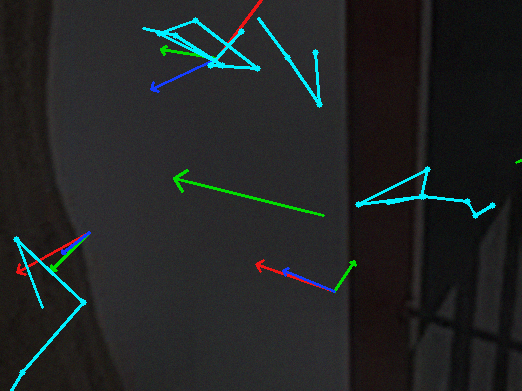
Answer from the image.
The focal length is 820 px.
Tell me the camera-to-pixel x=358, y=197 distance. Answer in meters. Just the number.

2.94

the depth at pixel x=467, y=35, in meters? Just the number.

3.70

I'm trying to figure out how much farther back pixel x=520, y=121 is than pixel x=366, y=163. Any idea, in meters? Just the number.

2.06

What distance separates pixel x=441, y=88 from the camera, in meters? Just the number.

3.53

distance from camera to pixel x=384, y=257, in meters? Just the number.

3.33

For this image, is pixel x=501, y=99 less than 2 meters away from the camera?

nope

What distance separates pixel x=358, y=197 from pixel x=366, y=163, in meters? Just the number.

0.12

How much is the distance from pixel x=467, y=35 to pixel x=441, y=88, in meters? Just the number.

0.35

